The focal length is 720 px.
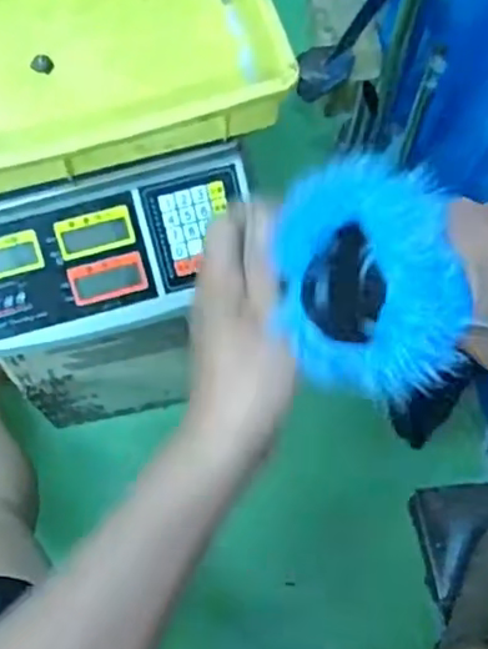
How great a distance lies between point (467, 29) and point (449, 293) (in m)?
0.798

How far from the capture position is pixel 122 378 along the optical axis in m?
0.922

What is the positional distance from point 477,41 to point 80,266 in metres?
0.704

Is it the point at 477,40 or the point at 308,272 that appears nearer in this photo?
the point at 308,272

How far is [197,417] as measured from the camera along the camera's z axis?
14.43 inches

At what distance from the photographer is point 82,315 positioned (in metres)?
0.596

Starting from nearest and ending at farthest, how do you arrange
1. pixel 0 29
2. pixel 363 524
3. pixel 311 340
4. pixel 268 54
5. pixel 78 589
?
pixel 78 589, pixel 311 340, pixel 268 54, pixel 0 29, pixel 363 524

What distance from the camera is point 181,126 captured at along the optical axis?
1.781 ft

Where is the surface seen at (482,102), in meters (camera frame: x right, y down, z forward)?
(0.321, -0.299, 1.008)

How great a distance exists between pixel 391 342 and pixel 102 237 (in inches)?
12.45

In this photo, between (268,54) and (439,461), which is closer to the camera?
(268,54)

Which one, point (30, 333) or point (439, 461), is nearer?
point (30, 333)

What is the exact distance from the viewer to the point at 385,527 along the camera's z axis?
39.23 inches

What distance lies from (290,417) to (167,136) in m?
0.551

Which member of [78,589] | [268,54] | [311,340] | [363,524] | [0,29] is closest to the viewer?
[78,589]

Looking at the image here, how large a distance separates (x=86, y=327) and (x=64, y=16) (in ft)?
0.880

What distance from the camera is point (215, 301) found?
375 mm

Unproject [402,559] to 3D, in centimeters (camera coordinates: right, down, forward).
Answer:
(21.4, 32.0, 98.4)

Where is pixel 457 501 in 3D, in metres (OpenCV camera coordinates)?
(0.273, 0.228, 0.937)

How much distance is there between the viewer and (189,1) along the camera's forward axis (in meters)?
0.619

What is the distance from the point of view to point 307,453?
100.5 centimetres

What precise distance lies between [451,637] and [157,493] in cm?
64.4

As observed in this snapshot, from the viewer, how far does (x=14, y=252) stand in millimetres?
583
